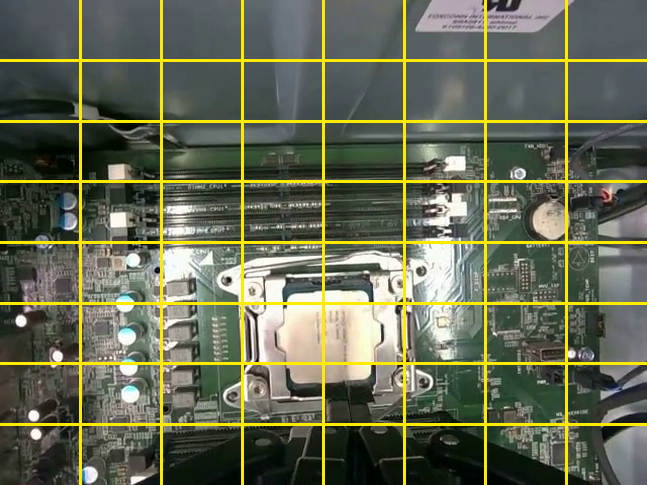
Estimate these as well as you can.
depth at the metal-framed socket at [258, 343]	19.0 centimetres
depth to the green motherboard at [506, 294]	20.6 centimetres
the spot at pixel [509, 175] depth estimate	20.5 centimetres
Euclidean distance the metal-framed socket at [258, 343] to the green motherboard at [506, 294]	12.8 centimetres
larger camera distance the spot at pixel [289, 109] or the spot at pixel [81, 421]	the spot at pixel [81, 421]
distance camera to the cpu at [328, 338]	19.0 centimetres
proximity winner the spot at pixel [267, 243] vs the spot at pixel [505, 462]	the spot at pixel [505, 462]
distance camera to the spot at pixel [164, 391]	19.1 centimetres
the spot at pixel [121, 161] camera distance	18.7 centimetres
